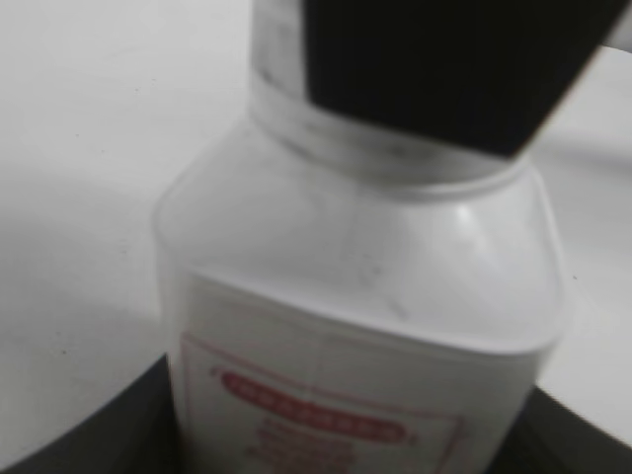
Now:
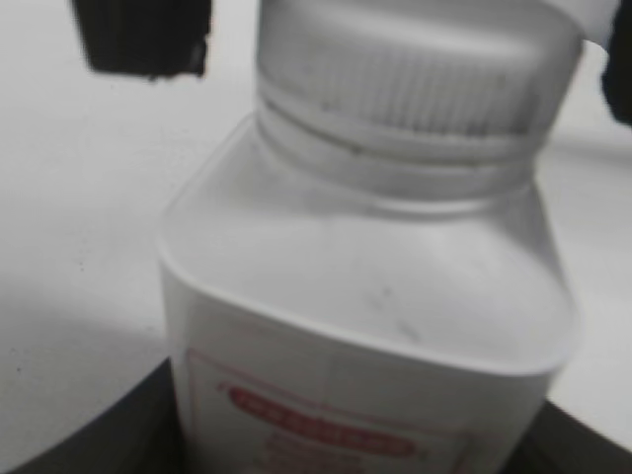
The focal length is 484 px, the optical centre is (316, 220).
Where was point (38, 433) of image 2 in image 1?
[80, 413]
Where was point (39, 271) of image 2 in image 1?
[82, 255]
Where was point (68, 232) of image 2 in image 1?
[111, 220]
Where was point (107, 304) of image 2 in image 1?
[147, 292]
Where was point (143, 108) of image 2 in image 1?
[183, 101]
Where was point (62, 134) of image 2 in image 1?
[105, 124]
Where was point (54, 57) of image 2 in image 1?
[98, 48]
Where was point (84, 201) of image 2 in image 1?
[126, 191]
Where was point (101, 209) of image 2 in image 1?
[142, 199]
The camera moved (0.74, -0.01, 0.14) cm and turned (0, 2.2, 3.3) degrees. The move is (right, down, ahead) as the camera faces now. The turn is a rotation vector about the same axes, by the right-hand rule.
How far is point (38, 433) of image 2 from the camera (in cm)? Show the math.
Match in image 1: (80, 413)
Lens distortion: small
With the camera's turn undone = (80, 413) rotated by (0, -2.2, -3.3) degrees = (68, 431)
Parallax in x = 68 - 38 = 30 px
Pixels from centre = 68 - 316 = -248 px
Depth = (focal length × move right - pixels from centre × move ahead) / parallax = (484 × 0.74 - (-248) × 0.14) / 30 = (358.16 - (-34.72)) / 30 = 392.88 / 30 = 13.1 cm
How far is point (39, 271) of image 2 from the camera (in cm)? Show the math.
Match in image 1: (82, 255)
Lens distortion: small
With the camera's turn undone = (82, 255) rotated by (0, -2.2, -3.3) degrees = (61, 270)
Parallax in x = 61 - 39 = 22 px
Pixels from centre = 61 - 316 = -255 px
Depth = (focal length × move right - pixels from centre × move ahead) / parallax = (484 × 0.74 - (-255) × 0.14) / 22 = (358.16 - (-35.7)) / 22 = 393.86 / 22 = 17.9 cm
